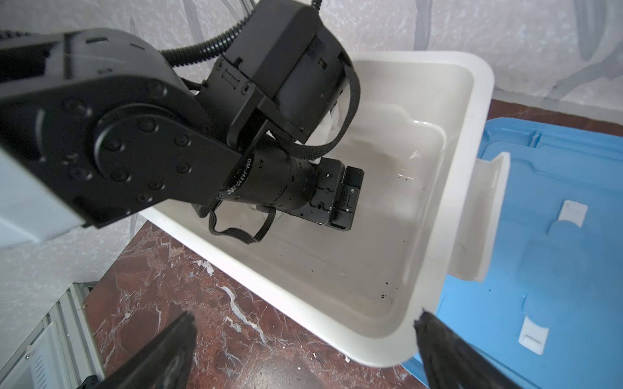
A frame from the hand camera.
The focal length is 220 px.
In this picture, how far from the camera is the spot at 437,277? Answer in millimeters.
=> Roughly 130mm
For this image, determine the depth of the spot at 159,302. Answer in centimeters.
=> Roughly 39.9cm
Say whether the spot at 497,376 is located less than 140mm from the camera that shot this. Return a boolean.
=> True
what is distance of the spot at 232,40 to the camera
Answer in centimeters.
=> Roughly 13.5cm
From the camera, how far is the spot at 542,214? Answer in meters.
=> Roughly 0.258m
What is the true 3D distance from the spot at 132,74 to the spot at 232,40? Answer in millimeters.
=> Roughly 78mm
